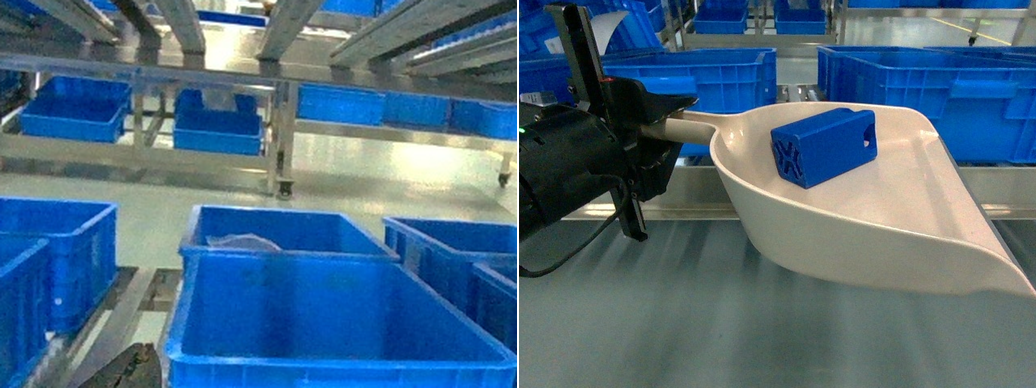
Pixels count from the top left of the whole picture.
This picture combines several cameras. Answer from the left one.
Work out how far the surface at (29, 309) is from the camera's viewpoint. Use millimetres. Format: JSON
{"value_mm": 850}

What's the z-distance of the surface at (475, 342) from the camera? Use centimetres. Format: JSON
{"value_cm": 60.6}

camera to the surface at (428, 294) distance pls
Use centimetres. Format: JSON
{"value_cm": 77.1}

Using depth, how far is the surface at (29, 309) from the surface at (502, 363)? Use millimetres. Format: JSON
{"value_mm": 631}

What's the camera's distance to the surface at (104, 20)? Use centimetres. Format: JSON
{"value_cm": 121.7}

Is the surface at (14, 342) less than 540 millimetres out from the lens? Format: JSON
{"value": false}

